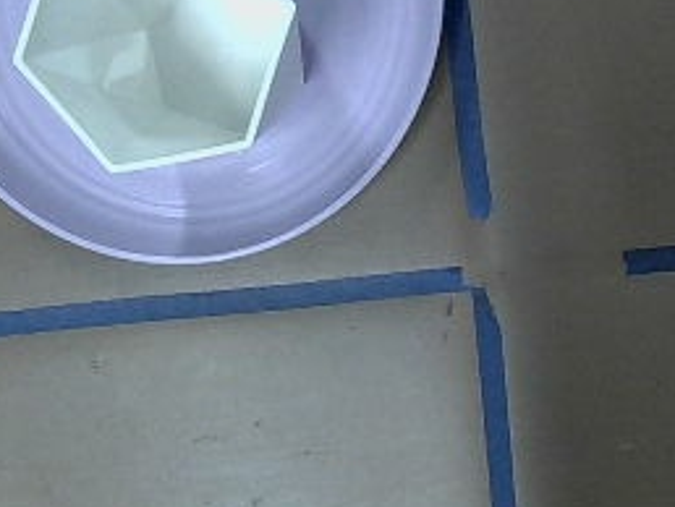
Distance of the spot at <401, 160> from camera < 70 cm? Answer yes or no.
yes

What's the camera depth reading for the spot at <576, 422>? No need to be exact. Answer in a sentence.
The camera is separated from the spot at <576, 422> by 48 cm.

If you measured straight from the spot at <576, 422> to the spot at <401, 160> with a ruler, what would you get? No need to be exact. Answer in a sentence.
Going straight from the spot at <576, 422> to the spot at <401, 160> covers 13 cm.

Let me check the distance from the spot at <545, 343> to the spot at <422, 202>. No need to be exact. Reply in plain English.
Straight-line distance, the spot at <545, 343> to the spot at <422, 202>: 7 cm.

